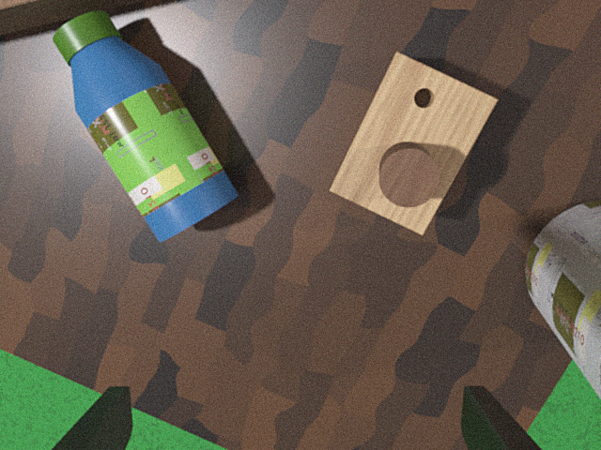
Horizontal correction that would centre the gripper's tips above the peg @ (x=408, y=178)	1.3 in
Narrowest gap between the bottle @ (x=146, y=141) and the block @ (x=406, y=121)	2.0 in
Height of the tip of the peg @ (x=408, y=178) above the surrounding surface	1.1 in
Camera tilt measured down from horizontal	73°
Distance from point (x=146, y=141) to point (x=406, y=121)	4.8 in
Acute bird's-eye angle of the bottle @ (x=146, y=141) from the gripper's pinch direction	59°
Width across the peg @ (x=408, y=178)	0.9 in
